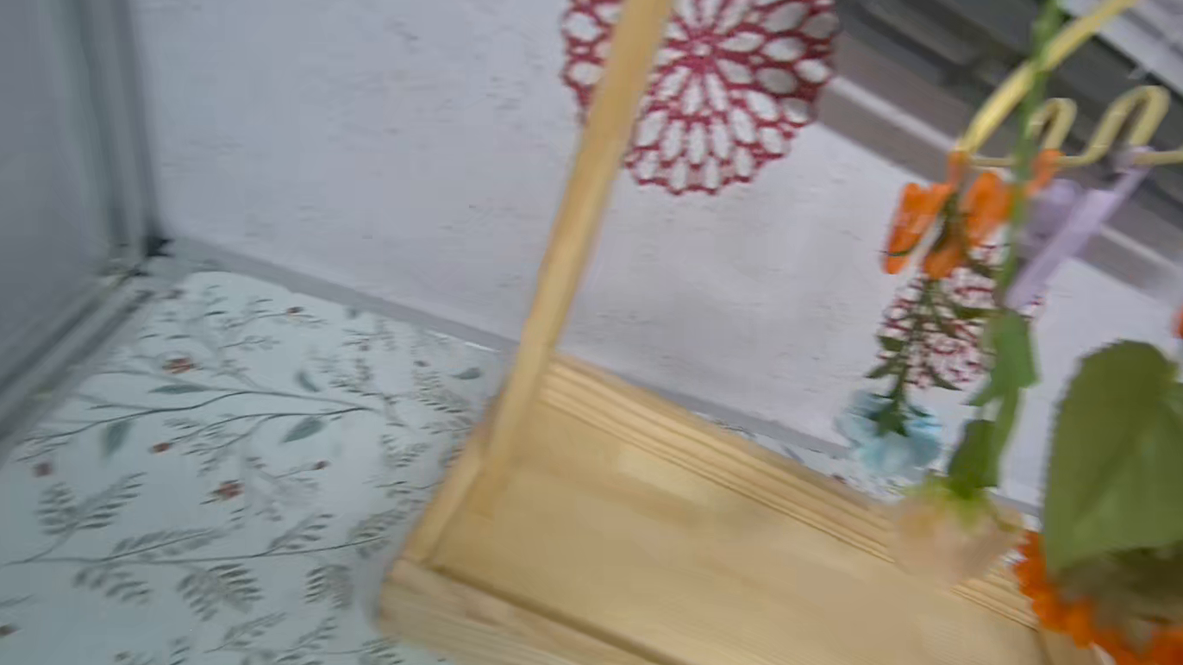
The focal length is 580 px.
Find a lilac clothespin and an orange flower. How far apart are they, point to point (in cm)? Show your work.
Lilac clothespin: at (1079, 215), depth ≈ 26.6 cm
Orange flower: at (1182, 649), depth ≈ 22.6 cm
Difference in the image plane ≈ 17.3 cm
Depth difference = 26.6 - 22.6 = 4.0 cm
Distance = sqrt(difference in the image plane^2 + depth difference^2) = sqrt(17.3^2 + 4.0^2) = 17.8 cm
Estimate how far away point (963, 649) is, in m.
0.514
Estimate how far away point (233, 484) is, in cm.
34.8
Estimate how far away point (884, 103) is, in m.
0.456
